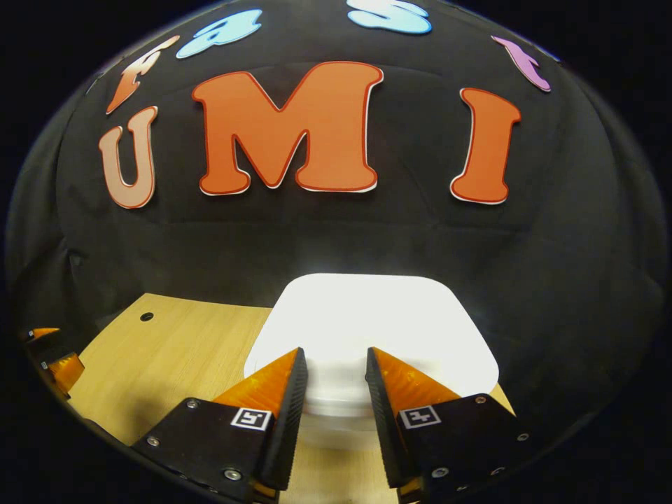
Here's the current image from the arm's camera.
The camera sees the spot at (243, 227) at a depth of 45.5cm.
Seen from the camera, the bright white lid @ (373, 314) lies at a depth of 25.0cm.
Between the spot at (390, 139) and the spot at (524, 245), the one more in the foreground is the spot at (390, 139).
